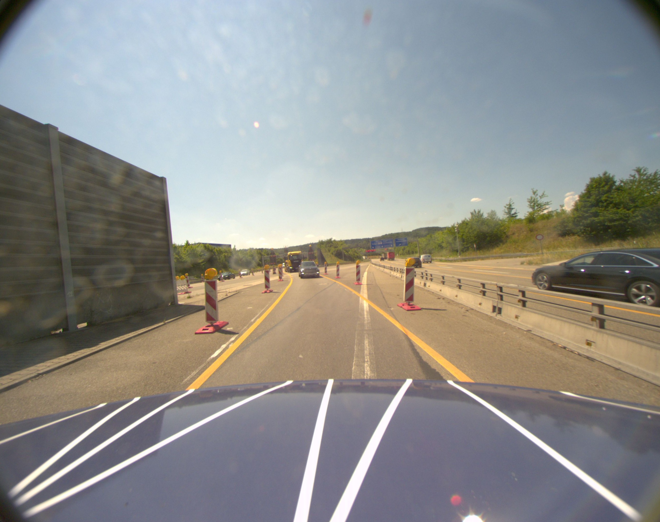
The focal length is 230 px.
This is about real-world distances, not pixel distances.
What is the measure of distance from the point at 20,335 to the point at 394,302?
33.7ft

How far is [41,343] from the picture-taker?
5.91 m

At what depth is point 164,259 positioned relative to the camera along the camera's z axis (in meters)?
10.2

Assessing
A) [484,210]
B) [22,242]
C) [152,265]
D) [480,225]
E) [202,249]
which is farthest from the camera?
[202,249]

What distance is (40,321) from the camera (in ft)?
19.4

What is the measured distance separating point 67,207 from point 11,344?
379 cm

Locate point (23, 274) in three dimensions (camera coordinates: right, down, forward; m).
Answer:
(-7.61, 0.28, 5.73)

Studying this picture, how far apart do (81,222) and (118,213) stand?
135 centimetres

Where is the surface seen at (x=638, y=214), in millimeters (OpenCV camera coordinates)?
(38073, -6033, 28684)

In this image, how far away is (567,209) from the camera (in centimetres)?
4335

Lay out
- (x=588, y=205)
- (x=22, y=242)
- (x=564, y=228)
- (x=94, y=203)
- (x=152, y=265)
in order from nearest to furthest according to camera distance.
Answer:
(x=22, y=242) < (x=94, y=203) < (x=152, y=265) < (x=588, y=205) < (x=564, y=228)

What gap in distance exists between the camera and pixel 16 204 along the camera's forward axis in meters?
5.73

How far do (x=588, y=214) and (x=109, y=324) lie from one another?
170 feet

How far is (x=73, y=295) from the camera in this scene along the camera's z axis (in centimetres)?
669

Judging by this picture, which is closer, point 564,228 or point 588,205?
point 588,205

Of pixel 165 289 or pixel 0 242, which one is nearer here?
pixel 0 242

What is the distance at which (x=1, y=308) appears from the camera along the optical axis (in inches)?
208

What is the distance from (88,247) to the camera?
7.24 meters

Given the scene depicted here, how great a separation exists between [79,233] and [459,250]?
56.5 meters

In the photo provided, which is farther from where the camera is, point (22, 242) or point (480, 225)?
point (480, 225)

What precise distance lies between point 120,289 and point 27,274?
238 centimetres

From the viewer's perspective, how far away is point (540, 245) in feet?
131

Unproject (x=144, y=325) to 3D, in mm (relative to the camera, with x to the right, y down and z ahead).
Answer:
(-5789, 1910, 7168)
